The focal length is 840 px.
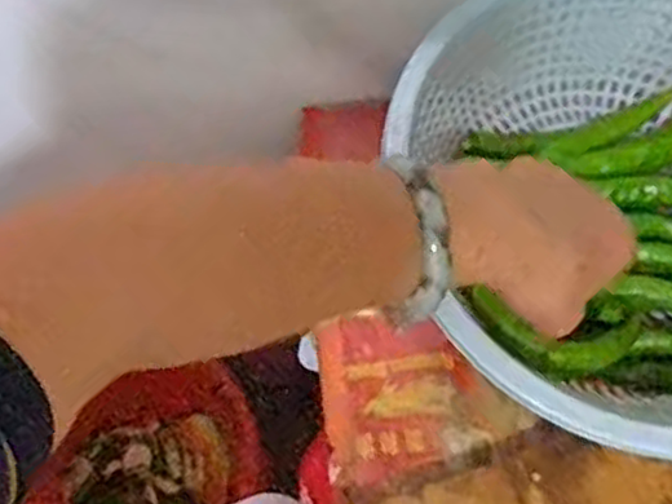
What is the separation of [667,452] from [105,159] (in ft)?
1.27

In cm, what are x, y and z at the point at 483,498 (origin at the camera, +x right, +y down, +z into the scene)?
(7.8, 13.0, 48.0)

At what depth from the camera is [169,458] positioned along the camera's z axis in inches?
41.39

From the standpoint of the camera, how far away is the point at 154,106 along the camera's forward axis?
0.55 m

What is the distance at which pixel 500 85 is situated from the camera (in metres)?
0.56

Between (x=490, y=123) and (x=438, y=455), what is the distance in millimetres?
217

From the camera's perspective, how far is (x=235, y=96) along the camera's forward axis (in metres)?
0.56

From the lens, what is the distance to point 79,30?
1.607 ft

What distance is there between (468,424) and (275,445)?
0.57 m

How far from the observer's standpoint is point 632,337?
50.5cm

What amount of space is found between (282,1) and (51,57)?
151mm

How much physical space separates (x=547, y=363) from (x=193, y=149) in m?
0.28

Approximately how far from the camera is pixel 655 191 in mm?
540

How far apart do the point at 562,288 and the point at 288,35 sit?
240mm

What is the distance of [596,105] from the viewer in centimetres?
57.8

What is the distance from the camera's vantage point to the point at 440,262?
0.35m

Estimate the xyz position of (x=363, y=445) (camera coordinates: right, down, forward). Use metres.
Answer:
(0.015, 0.109, 0.506)

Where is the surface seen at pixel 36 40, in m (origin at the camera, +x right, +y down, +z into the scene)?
(-0.185, -0.130, 0.497)
